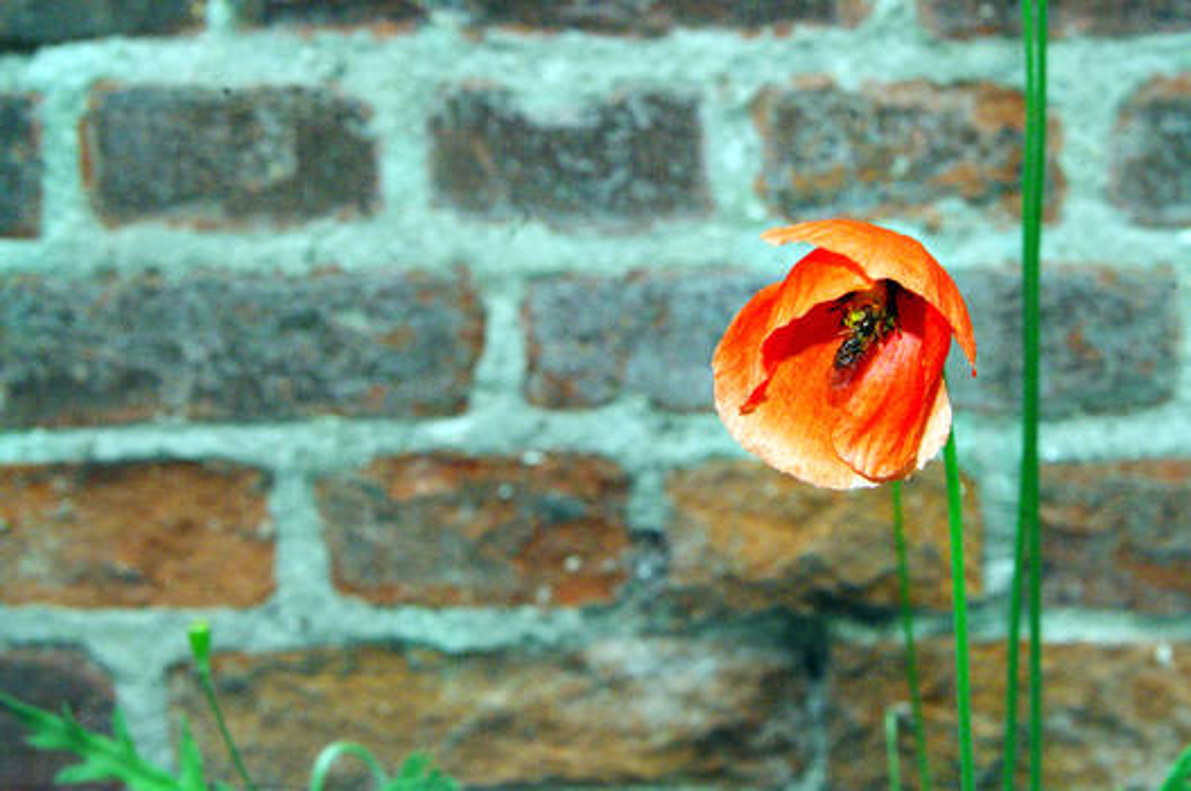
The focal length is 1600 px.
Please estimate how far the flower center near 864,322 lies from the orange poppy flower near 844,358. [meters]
0.012 meters

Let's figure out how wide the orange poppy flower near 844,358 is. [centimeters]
6.3 centimeters

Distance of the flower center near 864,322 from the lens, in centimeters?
40.1 centimeters

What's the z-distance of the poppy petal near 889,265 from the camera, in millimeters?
364 millimeters

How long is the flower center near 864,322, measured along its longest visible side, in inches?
1.0 inches

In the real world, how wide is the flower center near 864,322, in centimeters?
1.5 centimeters

